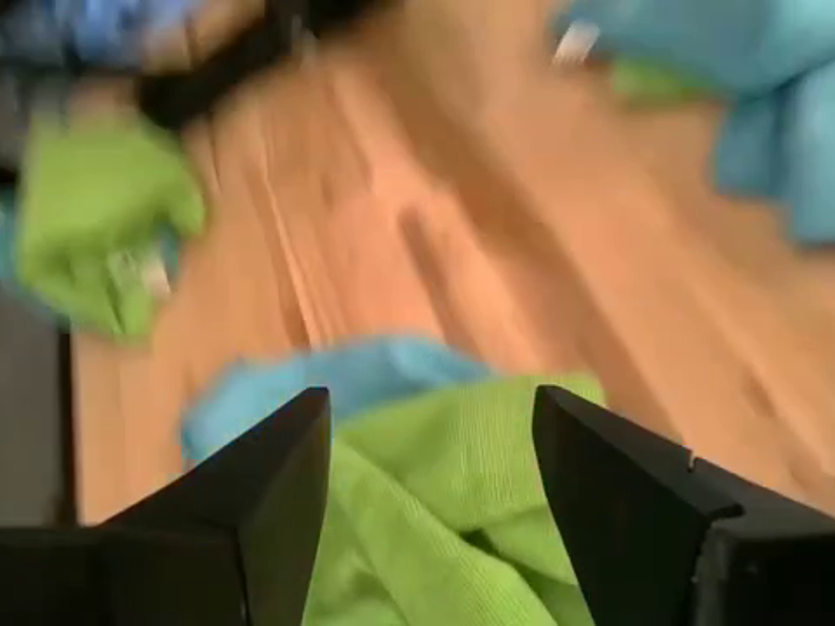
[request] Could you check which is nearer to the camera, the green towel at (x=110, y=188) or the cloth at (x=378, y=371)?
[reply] the cloth
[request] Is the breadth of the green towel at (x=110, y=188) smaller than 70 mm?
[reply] no
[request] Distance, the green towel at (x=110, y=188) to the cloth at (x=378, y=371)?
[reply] 293 mm
